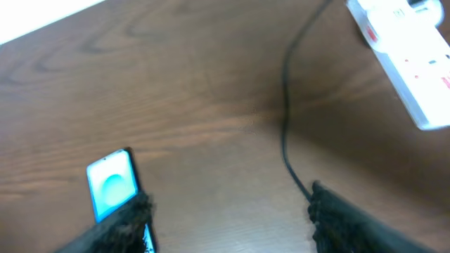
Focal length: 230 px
If a pan meant to centre the phone located at <113, 180> went the right way but far too far, which edge of the view would the phone located at <113, 180> drift toward, left or right?
(1) left
(2) right
Answer:
(2)
If x runs from the photo's left edge rightward, is the white adapter located at <408, 44>'s x minus the phone located at <113, 180>'s x negative?
(1) yes
(2) no
Answer:
(2)
If the arm jogs its gripper a bit to the left in the camera image, does that move it away from or toward the white adapter located at <408, 44>?
(1) toward
(2) away from
Answer:
(2)
If a gradient fades the image to black at its bottom edge, which of the white adapter located at <408, 44> or the phone located at <113, 180> would be dimmed more?
(1) the white adapter
(2) the phone
Answer:
(2)
